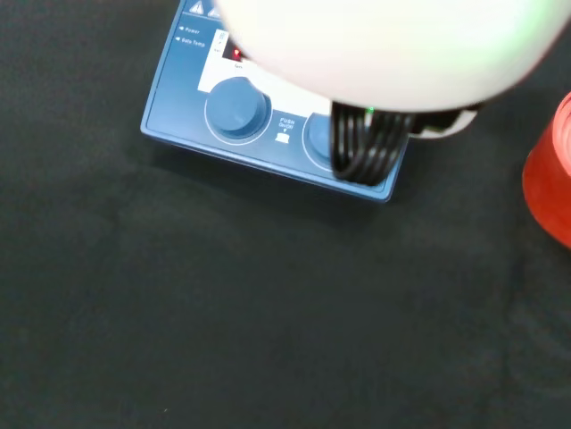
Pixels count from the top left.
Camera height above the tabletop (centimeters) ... 29.8
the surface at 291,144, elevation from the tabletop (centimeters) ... 3.0
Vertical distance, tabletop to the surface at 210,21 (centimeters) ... 5.1
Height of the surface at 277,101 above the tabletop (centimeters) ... 3.8
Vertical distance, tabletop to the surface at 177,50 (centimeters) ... 4.5
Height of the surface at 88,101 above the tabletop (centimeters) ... 0.0
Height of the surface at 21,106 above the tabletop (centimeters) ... 0.0
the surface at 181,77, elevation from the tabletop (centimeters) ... 3.9
